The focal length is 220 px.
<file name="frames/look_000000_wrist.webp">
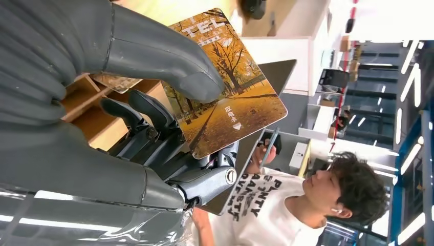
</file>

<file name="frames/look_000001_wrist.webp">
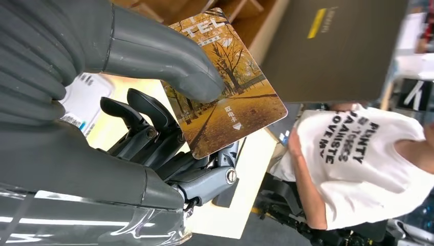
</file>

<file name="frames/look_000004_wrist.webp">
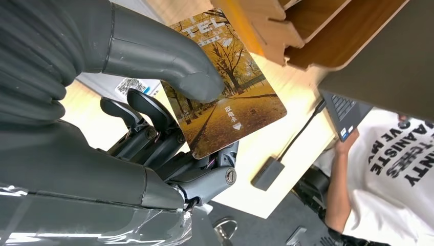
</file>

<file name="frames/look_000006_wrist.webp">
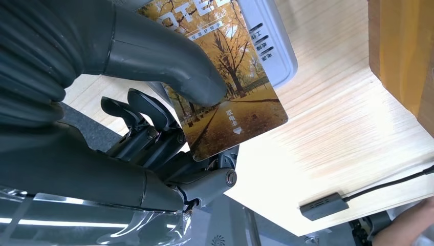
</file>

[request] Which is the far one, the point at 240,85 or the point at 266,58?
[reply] point at 266,58
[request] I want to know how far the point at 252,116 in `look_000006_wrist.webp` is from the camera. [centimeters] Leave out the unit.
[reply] 12.9
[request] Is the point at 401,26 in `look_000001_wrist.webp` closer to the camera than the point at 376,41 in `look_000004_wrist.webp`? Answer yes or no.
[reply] yes
